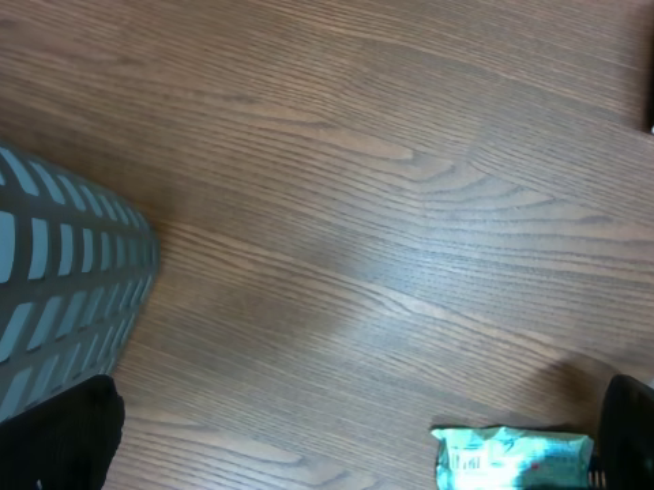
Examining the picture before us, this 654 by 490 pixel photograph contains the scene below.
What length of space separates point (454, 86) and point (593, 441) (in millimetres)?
323

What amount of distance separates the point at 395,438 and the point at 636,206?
11.70 inches

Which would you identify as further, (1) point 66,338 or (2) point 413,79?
(2) point 413,79

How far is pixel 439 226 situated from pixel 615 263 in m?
0.161

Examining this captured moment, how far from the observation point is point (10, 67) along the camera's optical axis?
39.1cm

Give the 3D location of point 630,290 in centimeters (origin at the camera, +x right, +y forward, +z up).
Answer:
(26.9, 38.3, -4.0)

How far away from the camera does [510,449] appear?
1.197ft

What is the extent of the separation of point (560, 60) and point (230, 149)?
304 millimetres

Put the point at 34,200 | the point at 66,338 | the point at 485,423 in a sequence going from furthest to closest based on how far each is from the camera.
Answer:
the point at 485,423, the point at 66,338, the point at 34,200

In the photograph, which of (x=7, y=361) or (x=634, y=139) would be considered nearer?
(x=7, y=361)

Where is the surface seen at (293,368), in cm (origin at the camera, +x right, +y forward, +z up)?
(-2.9, 38.3, -10.7)

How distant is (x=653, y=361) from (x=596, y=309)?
6.9cm

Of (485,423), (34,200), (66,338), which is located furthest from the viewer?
(485,423)

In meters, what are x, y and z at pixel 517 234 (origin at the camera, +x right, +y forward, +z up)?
(0.167, 0.385, 0.009)

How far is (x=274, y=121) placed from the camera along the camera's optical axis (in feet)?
1.274

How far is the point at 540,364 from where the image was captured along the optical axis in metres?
0.382

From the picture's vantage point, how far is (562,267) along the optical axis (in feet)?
1.261

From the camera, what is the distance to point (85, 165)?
1.275 ft

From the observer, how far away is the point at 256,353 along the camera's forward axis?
0.384 meters

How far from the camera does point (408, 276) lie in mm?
385

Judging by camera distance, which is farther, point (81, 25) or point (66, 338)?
point (81, 25)

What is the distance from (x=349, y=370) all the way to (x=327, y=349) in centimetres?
2.7

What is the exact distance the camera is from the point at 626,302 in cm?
38.3
